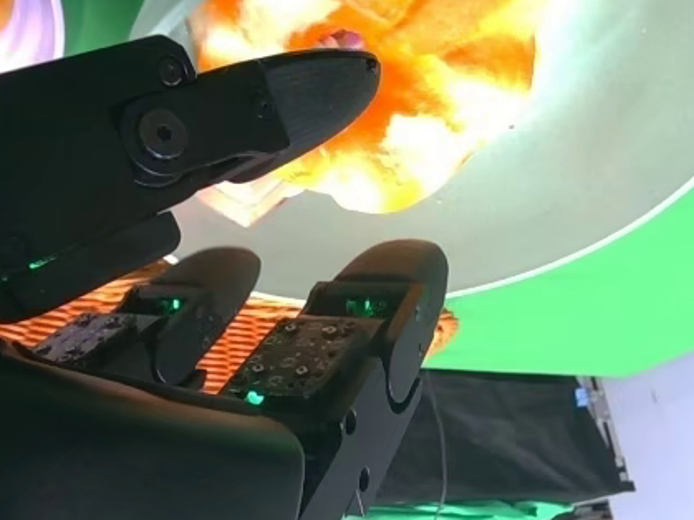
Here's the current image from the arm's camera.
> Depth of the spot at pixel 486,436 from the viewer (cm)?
104.1cm
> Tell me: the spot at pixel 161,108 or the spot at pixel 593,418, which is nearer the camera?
the spot at pixel 161,108
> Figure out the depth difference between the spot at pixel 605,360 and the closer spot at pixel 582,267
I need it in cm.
22.3cm
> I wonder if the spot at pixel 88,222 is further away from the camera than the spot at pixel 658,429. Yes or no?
no
